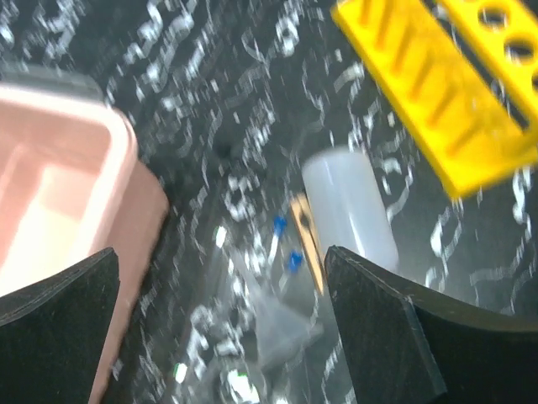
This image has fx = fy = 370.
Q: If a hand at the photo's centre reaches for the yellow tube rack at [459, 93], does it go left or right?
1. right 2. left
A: 1.
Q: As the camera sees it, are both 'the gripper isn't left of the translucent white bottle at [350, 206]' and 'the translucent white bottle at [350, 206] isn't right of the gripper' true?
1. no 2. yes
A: 1.
